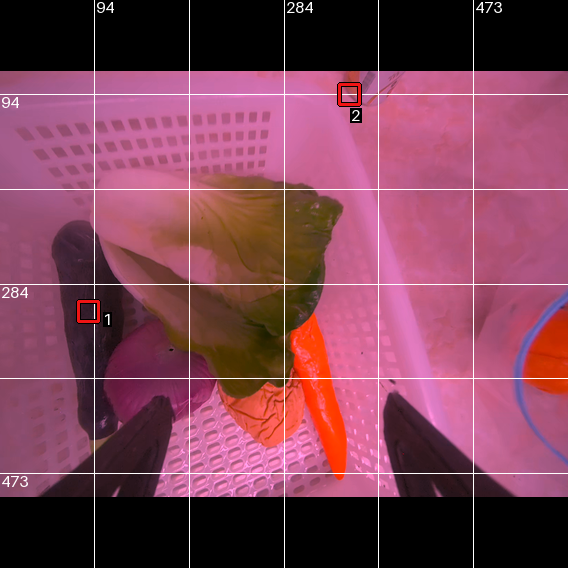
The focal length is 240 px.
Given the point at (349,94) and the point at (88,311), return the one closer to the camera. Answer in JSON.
{"result": "point at (88,311)"}
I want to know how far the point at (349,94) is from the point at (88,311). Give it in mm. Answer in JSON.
{"result_mm": 377}
